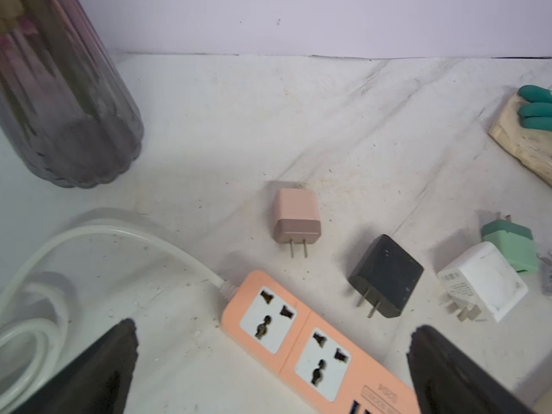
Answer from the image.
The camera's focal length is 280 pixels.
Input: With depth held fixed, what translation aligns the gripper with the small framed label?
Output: Right 7.6 centimeters, down 13.9 centimeters
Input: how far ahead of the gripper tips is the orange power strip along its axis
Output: 7.2 centimeters
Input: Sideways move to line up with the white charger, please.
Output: Right 19.0 centimeters
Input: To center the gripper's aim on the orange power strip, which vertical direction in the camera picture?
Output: Down
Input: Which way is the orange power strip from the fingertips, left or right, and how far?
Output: Right 1.7 centimeters
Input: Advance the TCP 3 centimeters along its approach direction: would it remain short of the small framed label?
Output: Yes
